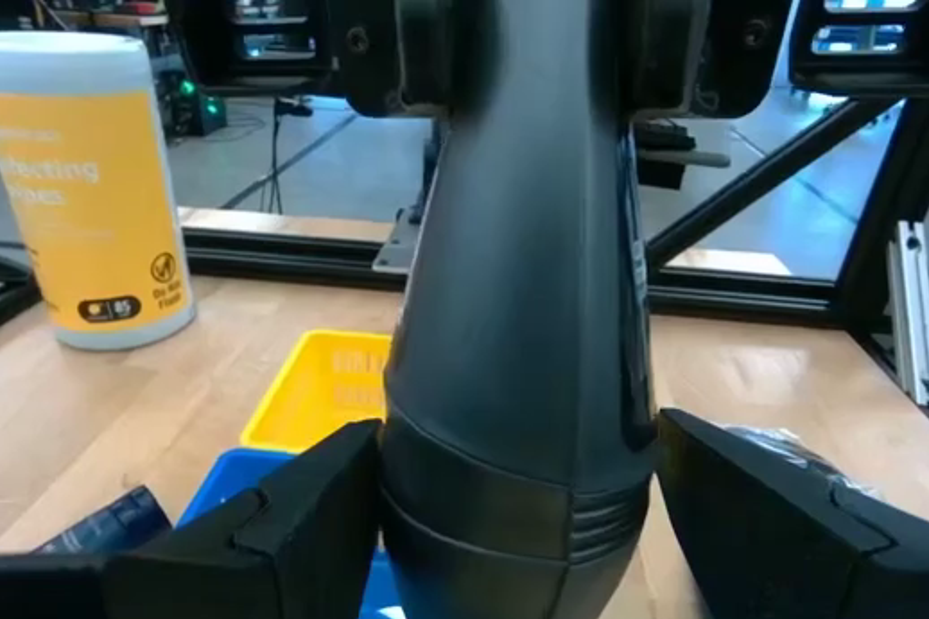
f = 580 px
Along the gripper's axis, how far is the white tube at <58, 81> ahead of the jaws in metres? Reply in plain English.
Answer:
Still 0.285 meters.
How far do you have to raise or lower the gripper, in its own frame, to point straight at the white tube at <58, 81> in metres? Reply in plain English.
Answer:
A correction of 0.078 meters up.
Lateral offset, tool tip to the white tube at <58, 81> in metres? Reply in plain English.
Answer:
Approximately 0.260 meters left.
